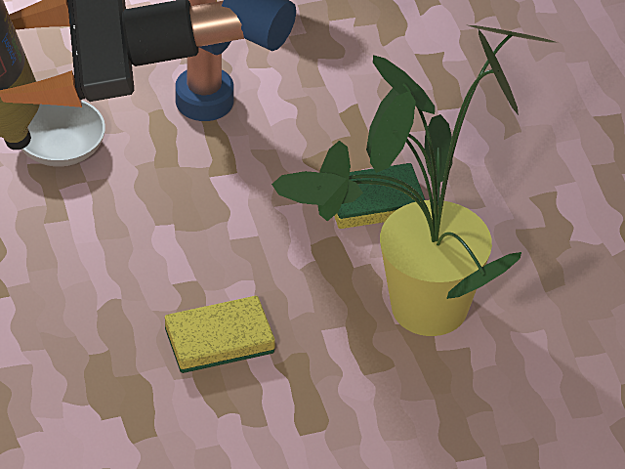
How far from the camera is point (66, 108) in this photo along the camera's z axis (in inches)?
118.44

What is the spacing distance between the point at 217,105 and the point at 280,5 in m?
0.511

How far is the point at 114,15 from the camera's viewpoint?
2.543m

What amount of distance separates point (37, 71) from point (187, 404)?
0.591 meters

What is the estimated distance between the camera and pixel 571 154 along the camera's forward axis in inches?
118.34

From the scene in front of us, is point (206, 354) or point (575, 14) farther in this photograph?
point (575, 14)

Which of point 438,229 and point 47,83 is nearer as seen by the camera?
point 47,83

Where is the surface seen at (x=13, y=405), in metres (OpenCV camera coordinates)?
(-0.342, 0.195, 2.704)

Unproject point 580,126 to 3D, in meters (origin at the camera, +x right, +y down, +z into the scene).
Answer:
(0.345, -0.139, 3.041)

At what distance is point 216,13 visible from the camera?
2522 mm

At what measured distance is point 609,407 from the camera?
8.942 ft

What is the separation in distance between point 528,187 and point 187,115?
0.446 m

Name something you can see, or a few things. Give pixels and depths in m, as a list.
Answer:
- sponge [219, 334]: 2.753 m

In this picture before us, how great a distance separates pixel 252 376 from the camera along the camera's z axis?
2743 millimetres

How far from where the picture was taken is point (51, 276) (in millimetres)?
2841

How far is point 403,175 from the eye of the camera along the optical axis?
293.7 cm

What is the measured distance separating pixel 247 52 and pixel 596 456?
0.777 metres
